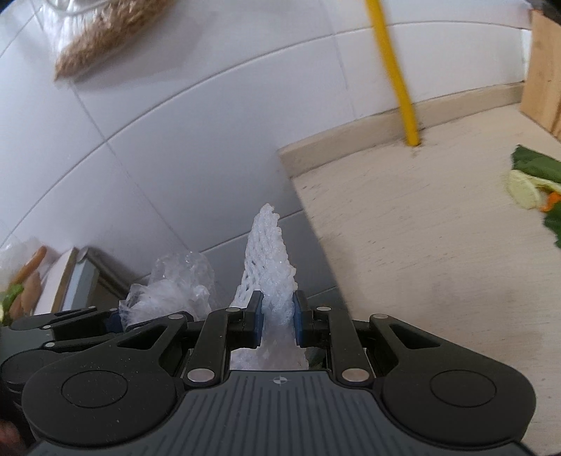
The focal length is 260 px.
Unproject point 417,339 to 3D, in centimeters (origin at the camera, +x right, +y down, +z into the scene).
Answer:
(4.4, 3.3, 7.2)

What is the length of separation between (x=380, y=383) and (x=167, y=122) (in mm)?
345

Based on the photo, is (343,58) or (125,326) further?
(343,58)

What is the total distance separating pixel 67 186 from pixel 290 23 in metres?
0.392

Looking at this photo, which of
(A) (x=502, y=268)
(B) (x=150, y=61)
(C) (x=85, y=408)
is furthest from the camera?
(B) (x=150, y=61)

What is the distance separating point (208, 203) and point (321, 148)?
18.5cm

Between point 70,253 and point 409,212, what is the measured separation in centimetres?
53.0

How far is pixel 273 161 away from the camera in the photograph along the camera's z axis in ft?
1.191

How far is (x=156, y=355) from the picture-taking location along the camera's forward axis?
60mm

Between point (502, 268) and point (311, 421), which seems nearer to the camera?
point (311, 421)

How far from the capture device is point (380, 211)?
265 mm

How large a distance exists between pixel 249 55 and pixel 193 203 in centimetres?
22.7

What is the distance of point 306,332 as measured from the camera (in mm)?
92

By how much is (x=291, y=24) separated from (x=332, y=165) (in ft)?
0.657

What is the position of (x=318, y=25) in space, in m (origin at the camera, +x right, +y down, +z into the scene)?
(0.047, -0.260, 0.243)

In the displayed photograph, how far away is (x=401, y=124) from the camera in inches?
13.00

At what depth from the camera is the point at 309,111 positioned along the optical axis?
1.057 feet

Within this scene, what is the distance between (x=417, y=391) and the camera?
0.047 meters

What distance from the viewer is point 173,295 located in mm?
194

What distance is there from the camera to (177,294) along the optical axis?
0.197 meters

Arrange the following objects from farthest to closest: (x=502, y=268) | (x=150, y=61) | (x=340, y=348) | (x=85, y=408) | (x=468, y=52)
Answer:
(x=468, y=52) → (x=150, y=61) → (x=502, y=268) → (x=340, y=348) → (x=85, y=408)

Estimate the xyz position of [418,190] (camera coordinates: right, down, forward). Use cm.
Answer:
(15.6, -5.2, 26.5)

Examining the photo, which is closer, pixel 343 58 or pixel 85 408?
pixel 85 408
